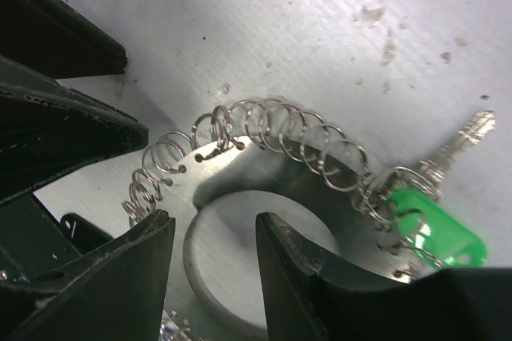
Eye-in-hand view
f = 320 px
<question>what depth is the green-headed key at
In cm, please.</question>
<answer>13.9 cm</answer>
